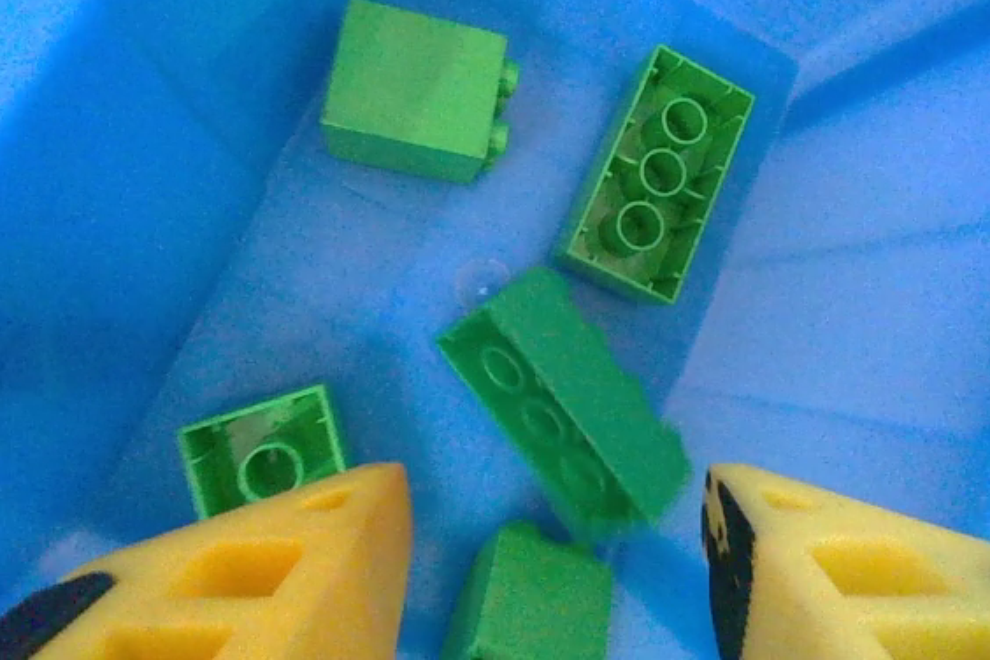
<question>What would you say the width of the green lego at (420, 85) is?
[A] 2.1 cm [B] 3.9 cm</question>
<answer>B</answer>
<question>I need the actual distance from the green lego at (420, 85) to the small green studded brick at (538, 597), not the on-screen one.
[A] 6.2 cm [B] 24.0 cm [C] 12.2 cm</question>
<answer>C</answer>
